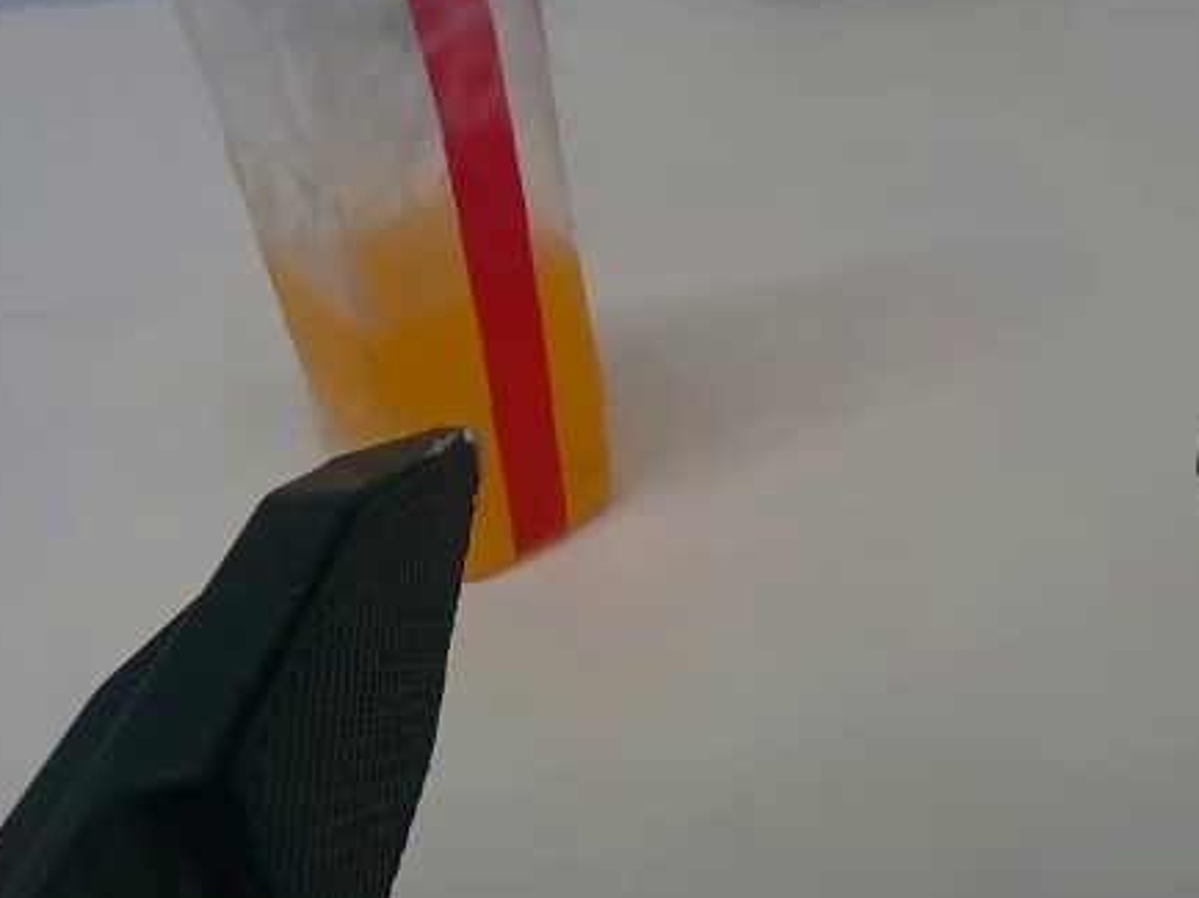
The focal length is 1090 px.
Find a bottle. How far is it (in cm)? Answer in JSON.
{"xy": [382, 117], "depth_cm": 17.1}
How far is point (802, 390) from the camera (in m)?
0.259
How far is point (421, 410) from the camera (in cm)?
19.7
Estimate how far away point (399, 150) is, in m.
0.174
